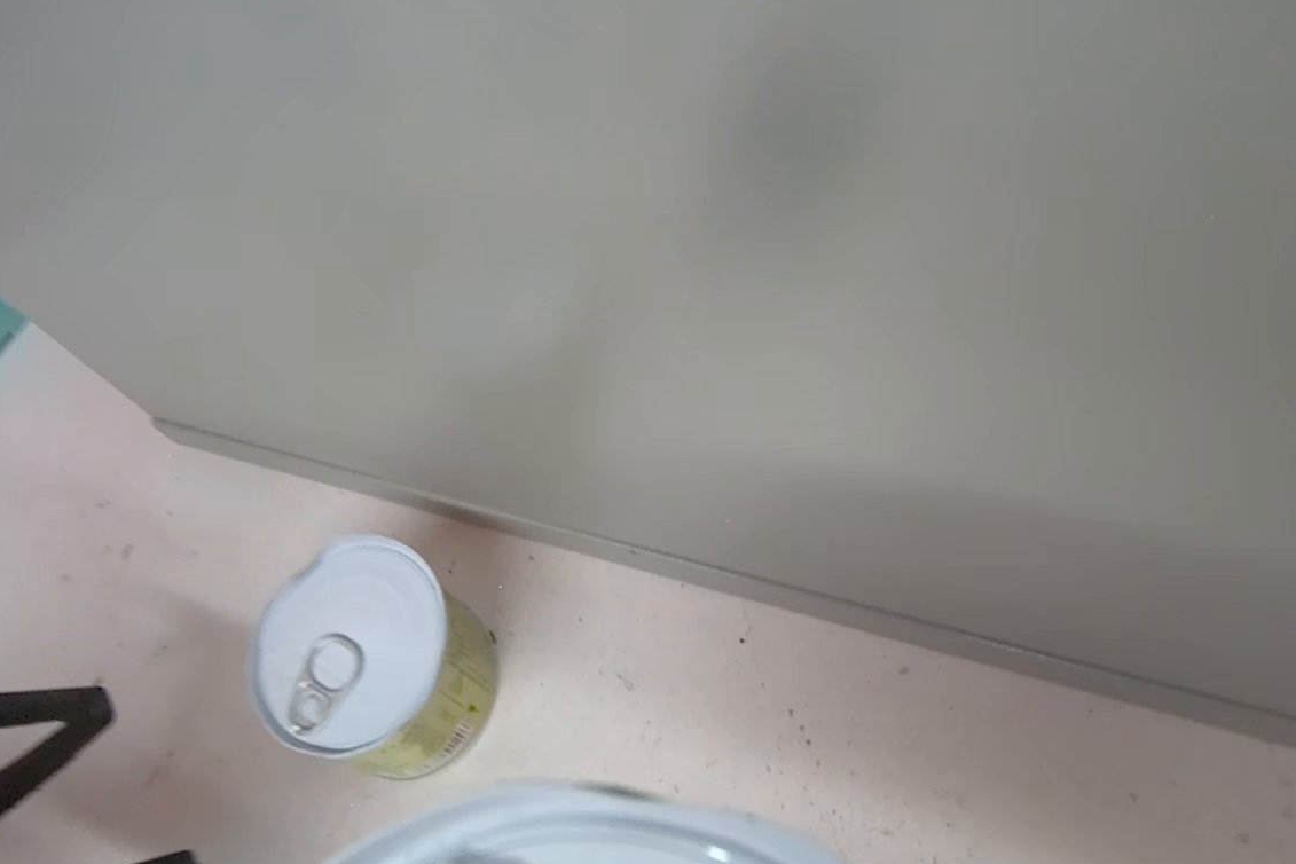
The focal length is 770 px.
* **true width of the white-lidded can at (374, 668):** 8.7 centimetres
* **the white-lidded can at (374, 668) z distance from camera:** 26.7 centimetres
